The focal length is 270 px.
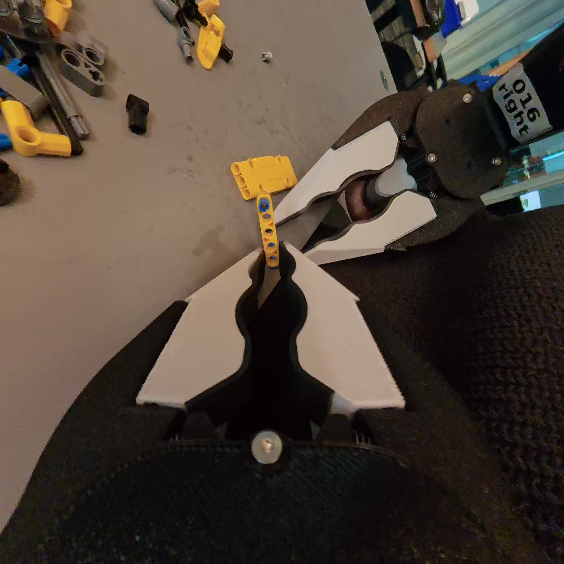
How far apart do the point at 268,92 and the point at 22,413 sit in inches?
9.43

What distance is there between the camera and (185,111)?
14.6cm

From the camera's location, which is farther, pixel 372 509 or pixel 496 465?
pixel 496 465

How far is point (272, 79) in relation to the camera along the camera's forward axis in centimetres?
21.5

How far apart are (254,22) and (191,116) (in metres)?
0.133

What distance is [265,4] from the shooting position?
0.225 metres

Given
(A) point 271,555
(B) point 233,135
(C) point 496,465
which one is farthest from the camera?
(B) point 233,135

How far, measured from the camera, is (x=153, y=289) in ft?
0.384

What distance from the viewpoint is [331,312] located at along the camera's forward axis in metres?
0.092

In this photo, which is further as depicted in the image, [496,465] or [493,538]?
[496,465]

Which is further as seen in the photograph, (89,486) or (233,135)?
(233,135)

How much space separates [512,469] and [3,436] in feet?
0.579

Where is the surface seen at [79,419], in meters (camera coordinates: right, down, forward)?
(-0.046, 0.030, 0.059)

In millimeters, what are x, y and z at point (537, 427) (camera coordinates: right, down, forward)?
(100, 56, 111)

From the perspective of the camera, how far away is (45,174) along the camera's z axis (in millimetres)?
94

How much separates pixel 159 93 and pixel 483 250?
21.9 centimetres

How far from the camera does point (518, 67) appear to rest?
0.144m

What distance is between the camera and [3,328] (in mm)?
81

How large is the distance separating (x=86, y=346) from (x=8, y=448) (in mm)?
33

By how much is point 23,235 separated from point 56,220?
1.1 cm

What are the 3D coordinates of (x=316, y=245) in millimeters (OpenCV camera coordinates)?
(22, -24, 168)

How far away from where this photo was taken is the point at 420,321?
0.554 ft

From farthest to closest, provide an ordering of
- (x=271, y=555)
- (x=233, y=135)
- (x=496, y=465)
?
1. (x=233, y=135)
2. (x=496, y=465)
3. (x=271, y=555)
